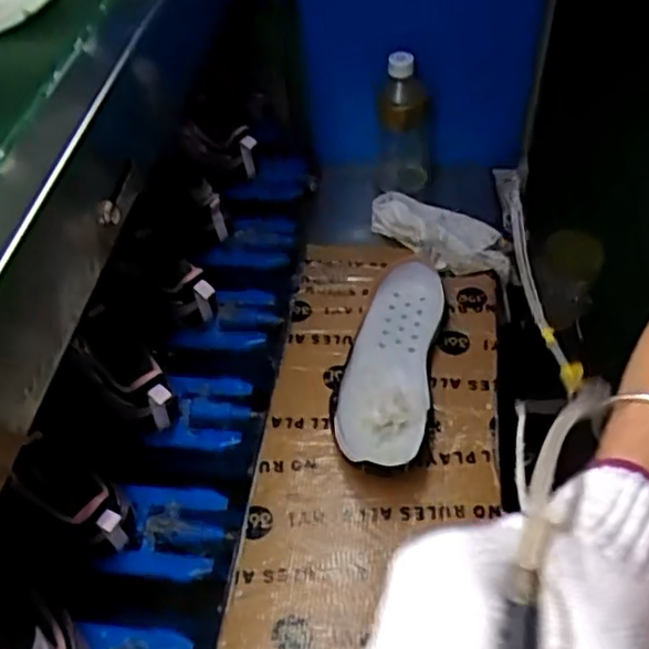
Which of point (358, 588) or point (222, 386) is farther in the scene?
point (222, 386)

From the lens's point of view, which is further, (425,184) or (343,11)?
(425,184)

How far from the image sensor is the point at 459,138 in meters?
0.956

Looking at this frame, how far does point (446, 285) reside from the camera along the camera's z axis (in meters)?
0.774

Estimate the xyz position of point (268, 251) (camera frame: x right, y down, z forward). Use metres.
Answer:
(-0.070, -0.091, 0.866)

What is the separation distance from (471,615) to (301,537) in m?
0.435

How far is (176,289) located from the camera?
75.4cm

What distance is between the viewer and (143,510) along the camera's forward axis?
0.696m

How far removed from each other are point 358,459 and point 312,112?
0.498m

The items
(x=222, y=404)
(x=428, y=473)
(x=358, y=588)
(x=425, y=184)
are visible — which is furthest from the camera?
(x=425, y=184)

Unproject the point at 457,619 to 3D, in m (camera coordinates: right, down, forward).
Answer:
(0.041, 0.092, 0.219)

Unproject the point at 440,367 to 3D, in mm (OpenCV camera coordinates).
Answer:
(119, 44, 724)

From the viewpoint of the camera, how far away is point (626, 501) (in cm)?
26.7

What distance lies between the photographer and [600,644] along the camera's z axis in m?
0.215

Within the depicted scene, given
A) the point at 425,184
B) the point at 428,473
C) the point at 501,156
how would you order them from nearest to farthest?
1. the point at 428,473
2. the point at 425,184
3. the point at 501,156

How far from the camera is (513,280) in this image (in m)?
0.815

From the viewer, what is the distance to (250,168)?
913mm

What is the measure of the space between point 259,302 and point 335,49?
29.9 cm

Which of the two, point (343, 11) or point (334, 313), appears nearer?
point (343, 11)

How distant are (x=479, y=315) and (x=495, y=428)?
0.129 metres

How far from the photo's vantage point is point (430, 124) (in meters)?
0.872

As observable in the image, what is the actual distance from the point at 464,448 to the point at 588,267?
33.2 cm

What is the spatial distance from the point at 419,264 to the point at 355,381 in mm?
161
